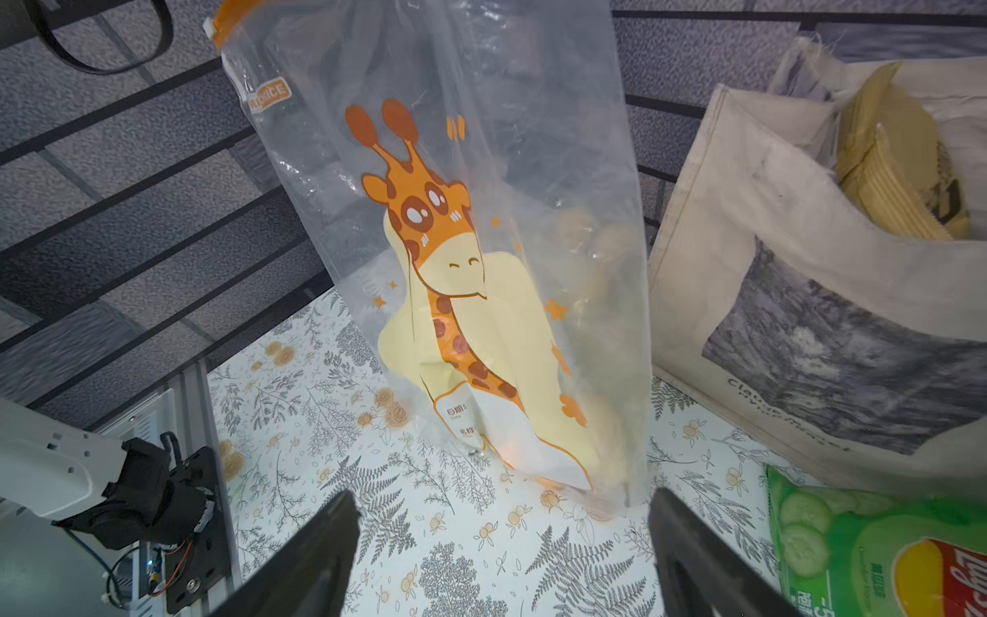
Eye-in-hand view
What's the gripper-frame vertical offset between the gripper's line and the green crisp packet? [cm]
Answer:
16.9 down
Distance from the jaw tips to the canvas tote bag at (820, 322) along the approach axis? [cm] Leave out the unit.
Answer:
15.1
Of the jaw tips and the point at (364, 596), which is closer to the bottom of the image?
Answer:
the point at (364, 596)
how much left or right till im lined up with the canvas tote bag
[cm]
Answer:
22.3 to the right
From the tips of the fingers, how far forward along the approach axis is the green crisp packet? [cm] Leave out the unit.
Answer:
8.7
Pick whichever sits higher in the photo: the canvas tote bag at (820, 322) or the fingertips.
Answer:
the canvas tote bag at (820, 322)
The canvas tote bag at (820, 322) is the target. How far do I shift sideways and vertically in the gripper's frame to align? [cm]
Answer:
22.3 to the right, 2.6 down
